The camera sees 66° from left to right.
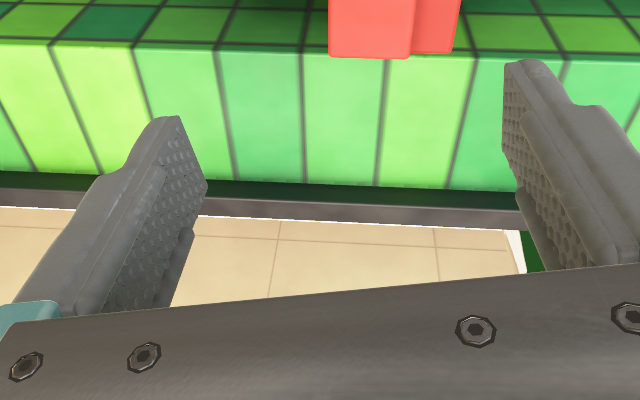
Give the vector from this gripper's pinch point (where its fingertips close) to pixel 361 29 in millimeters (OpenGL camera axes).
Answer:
(10, 47, -46)

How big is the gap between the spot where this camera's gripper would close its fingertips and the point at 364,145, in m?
0.18

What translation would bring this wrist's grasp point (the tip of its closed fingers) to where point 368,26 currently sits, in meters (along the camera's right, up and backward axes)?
(0.013, 0.048, -0.045)

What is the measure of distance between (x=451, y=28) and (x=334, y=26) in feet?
0.16

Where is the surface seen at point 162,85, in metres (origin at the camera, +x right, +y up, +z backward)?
(-0.098, 0.071, -0.308)

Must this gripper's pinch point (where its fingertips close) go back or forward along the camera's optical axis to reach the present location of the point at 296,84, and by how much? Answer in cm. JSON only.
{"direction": "forward", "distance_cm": 14.8}

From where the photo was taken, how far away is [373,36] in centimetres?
20.0

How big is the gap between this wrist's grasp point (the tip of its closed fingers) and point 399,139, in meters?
0.18

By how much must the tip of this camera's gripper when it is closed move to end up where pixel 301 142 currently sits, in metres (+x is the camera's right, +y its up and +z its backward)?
(-0.019, 0.017, -0.179)

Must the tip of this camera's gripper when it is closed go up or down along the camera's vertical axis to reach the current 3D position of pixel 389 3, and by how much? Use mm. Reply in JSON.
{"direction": "up", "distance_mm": 54}

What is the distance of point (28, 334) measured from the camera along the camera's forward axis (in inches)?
2.92

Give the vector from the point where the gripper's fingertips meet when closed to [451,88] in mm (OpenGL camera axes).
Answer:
(72, 45, -143)

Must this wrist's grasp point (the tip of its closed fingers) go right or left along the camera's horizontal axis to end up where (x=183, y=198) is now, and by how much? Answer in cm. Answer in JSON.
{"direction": "left", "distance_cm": 4.7}

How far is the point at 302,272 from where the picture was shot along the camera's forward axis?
89.6cm

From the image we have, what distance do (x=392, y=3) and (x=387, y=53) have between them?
0.02 m

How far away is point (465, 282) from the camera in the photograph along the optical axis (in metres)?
0.07

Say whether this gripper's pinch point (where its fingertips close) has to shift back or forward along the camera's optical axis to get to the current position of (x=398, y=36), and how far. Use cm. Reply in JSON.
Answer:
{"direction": "forward", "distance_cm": 4.7}

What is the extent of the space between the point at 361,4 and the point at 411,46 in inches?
1.18

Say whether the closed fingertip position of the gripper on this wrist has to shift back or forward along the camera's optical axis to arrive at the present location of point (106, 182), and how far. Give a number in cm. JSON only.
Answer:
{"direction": "back", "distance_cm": 2.7}

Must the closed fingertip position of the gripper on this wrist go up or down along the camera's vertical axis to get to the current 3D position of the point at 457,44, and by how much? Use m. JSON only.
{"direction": "up", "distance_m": 0.070}
